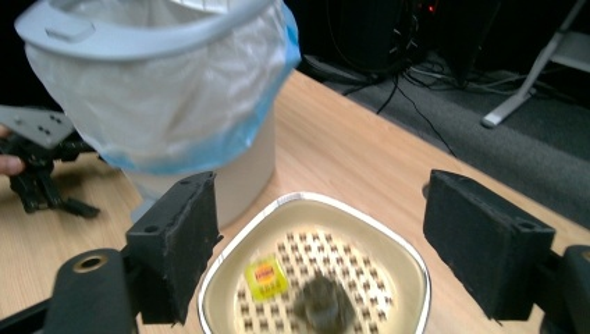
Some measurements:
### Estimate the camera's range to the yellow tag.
Around 237 millimeters.

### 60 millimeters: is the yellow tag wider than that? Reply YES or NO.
NO.

